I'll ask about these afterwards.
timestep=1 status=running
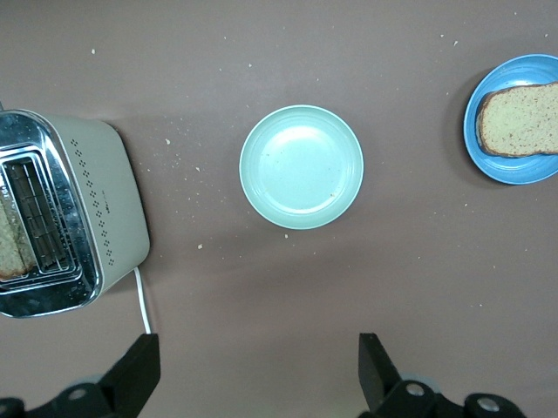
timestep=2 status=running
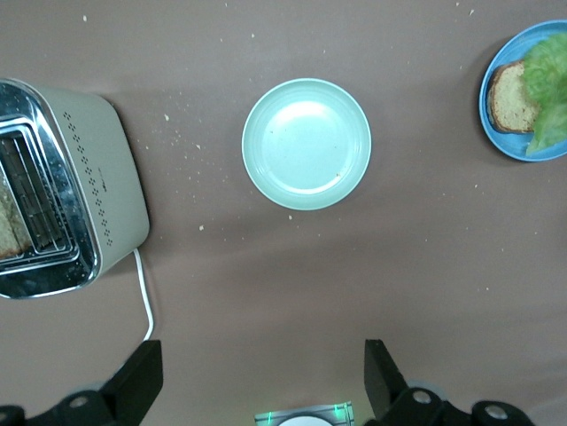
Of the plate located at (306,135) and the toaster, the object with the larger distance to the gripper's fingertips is the plate.
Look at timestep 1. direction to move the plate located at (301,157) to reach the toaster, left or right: left
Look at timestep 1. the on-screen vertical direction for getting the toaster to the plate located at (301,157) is up
